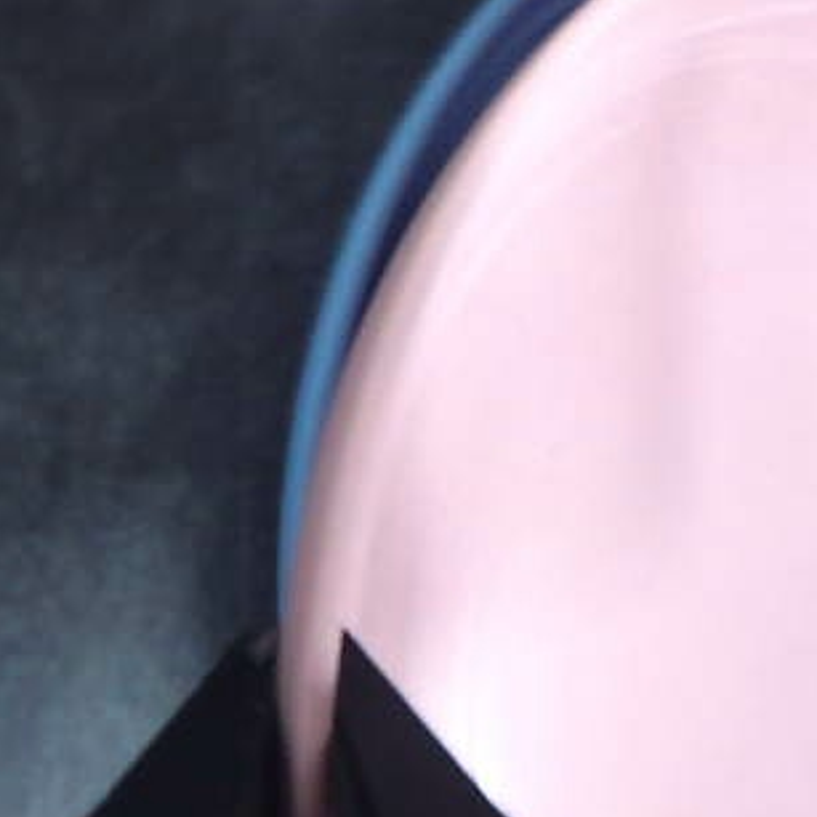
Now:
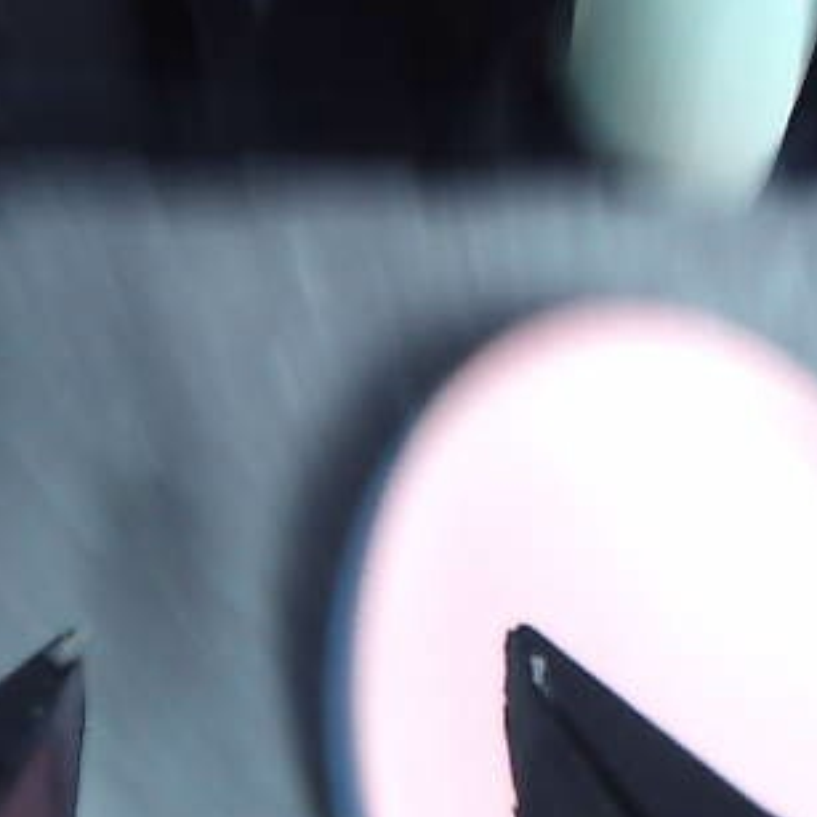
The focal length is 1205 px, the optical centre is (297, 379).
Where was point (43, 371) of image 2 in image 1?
out of view
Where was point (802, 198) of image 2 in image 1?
out of view
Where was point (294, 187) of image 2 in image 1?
out of view
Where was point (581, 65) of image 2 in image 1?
out of view
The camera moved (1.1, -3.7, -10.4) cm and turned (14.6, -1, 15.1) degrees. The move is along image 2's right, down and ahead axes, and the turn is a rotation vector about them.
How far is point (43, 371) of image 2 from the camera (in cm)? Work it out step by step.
In image 1: out of view, so can't triangulate
Depth: about 27.0 cm
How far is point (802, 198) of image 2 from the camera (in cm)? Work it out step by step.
In image 1: out of view, so can't triangulate
Depth: about 40.0 cm
